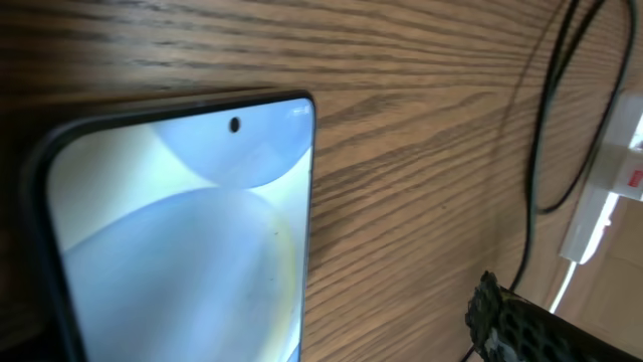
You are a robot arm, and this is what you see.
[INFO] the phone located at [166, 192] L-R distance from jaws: left: 35 millimeters
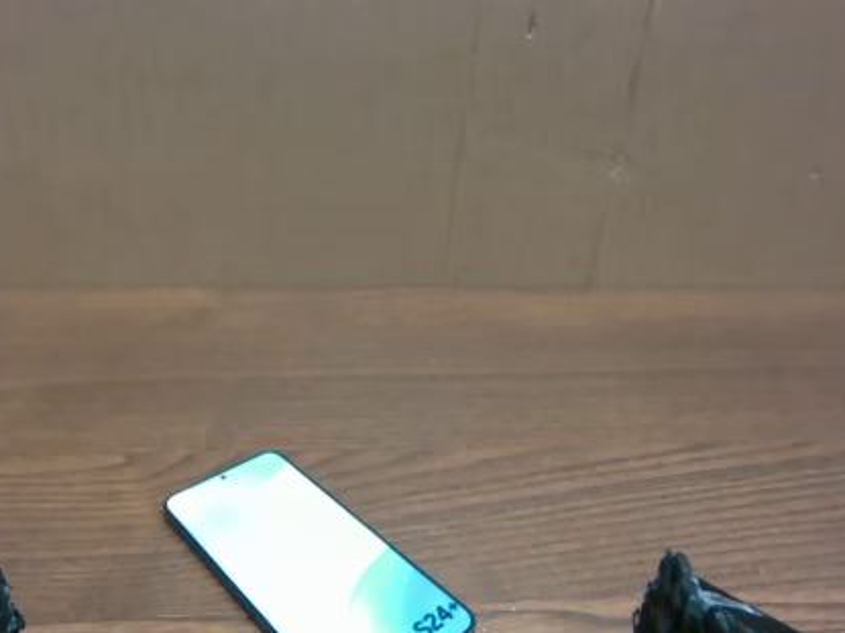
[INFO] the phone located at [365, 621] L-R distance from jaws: right: 13 millimeters
